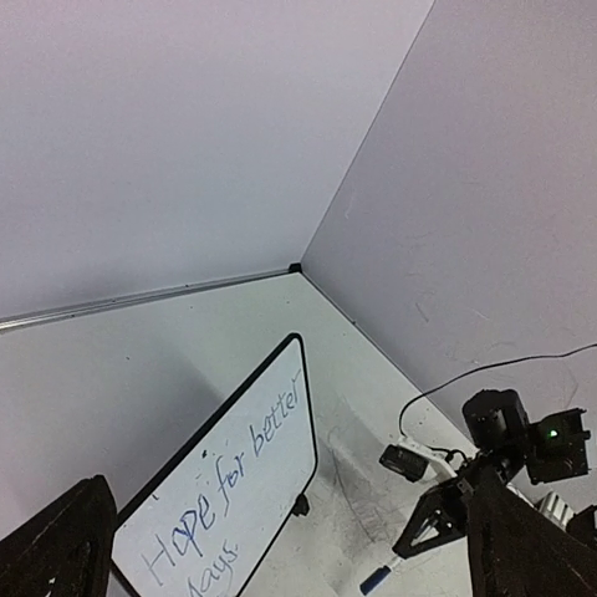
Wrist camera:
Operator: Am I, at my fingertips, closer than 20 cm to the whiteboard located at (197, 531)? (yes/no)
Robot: No
